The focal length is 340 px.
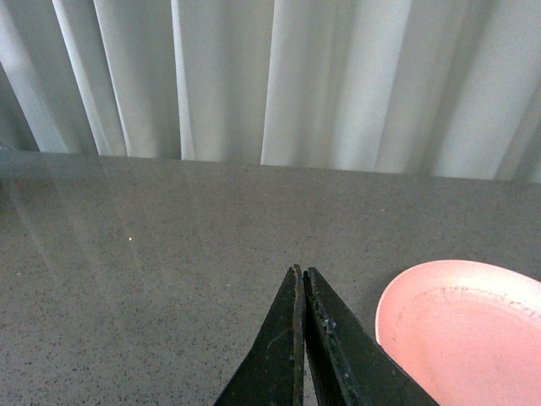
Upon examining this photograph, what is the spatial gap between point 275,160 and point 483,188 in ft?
1.220

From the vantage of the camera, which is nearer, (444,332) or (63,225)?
(444,332)

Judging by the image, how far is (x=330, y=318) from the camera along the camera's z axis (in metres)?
0.075

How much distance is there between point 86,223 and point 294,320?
0.502 meters

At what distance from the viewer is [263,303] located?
1.205ft

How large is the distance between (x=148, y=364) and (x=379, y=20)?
52.3 centimetres

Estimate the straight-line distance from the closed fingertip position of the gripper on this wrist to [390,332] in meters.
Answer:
0.266

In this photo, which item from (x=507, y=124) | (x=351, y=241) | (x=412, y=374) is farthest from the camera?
(x=507, y=124)

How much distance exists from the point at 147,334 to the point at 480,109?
581 millimetres

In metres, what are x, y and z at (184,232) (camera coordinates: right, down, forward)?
(-0.121, 0.034, 0.478)

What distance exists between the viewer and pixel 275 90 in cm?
54.1

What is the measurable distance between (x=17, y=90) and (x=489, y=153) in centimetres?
84.8

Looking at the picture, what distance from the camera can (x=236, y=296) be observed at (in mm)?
376

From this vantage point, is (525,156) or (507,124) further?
(525,156)

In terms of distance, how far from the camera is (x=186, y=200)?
55.2 cm

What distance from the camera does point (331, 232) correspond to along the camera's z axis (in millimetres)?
478

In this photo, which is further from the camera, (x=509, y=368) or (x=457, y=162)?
(x=457, y=162)

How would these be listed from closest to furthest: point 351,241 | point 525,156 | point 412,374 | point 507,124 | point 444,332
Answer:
point 412,374 < point 444,332 < point 351,241 < point 507,124 < point 525,156

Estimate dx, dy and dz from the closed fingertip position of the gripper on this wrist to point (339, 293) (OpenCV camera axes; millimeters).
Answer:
(69, 74, 277)

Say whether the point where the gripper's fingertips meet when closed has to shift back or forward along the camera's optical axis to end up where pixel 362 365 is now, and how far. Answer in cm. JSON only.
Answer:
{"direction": "back", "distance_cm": 3.9}

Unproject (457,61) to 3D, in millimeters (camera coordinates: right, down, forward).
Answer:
(291, -227, 518)

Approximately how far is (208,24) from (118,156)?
336 mm

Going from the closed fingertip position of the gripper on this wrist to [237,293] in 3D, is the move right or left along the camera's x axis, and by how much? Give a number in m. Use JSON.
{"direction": "left", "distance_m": 0.045}

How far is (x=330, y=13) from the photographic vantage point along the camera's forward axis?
48.9 cm

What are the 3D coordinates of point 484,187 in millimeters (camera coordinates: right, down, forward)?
(380, -37, 592)

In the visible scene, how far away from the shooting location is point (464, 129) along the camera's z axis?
56.7 centimetres

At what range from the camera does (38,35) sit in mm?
557
